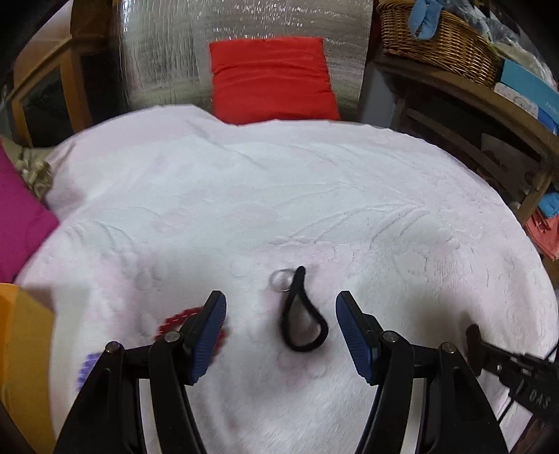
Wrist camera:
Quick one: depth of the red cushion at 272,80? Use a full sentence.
The red cushion at 272,80 is at a depth of 523mm.
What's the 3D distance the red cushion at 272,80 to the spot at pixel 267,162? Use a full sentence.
The estimated distance from the spot at pixel 267,162 to the red cushion at 272,80 is 433mm.
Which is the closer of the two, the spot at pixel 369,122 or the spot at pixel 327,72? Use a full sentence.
Of the spot at pixel 369,122 and the spot at pixel 327,72, the lower depth value goes to the spot at pixel 327,72.
